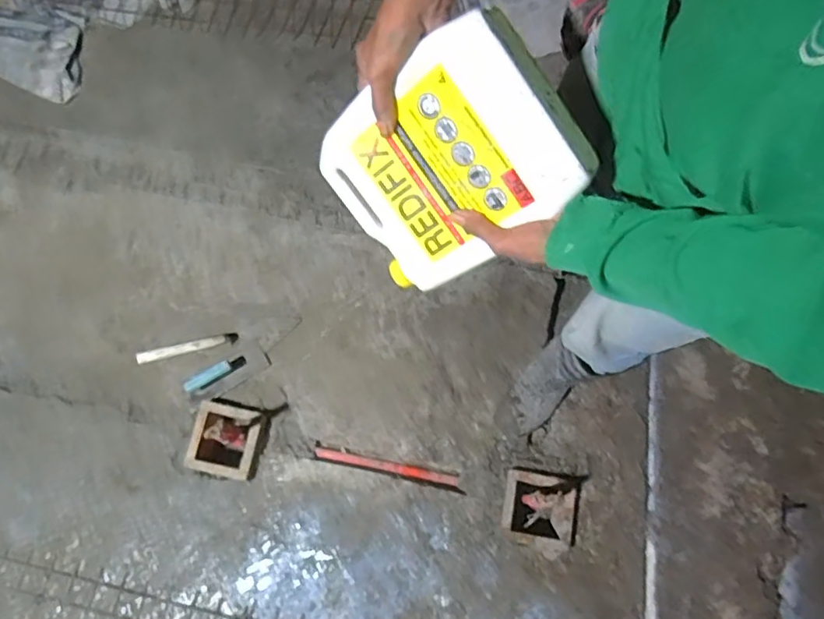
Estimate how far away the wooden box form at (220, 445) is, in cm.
132.2
